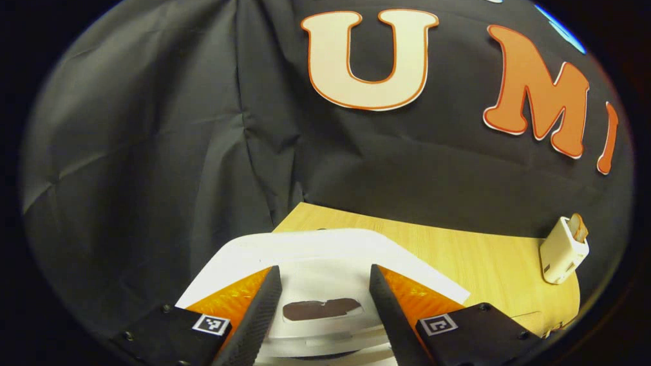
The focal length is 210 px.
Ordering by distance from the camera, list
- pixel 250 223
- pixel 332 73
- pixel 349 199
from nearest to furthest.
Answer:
pixel 332 73 → pixel 349 199 → pixel 250 223

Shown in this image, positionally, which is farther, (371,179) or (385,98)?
(371,179)

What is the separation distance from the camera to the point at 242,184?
509mm

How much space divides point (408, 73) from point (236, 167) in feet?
1.472

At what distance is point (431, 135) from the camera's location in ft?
0.940

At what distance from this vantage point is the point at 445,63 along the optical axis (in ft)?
0.718

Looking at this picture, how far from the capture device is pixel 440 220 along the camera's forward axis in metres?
0.346

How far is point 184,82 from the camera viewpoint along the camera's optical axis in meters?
0.347

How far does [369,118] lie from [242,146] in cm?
32.1

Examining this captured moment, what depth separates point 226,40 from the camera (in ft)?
1.140

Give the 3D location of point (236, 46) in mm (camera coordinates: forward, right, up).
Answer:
(354, -210, 370)

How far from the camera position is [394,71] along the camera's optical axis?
0.264 meters

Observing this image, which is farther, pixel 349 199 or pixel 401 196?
pixel 349 199

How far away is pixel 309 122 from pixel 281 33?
243mm

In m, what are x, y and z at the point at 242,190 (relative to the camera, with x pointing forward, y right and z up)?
(0.512, -0.219, -0.021)

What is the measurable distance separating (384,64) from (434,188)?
0.250 meters

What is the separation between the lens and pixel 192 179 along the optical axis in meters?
0.435

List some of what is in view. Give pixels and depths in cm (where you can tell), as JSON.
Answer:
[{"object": "white toaster", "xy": [563, 251]}, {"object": "wooden bench", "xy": [479, 258], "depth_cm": 28.3}]
